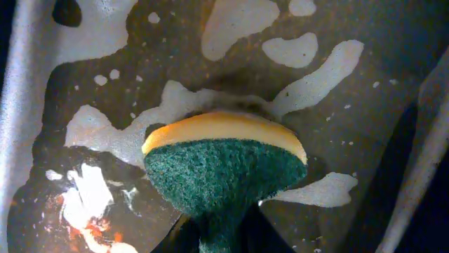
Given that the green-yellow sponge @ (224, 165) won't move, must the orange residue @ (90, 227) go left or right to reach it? Right.
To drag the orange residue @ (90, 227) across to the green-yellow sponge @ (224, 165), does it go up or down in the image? Up.
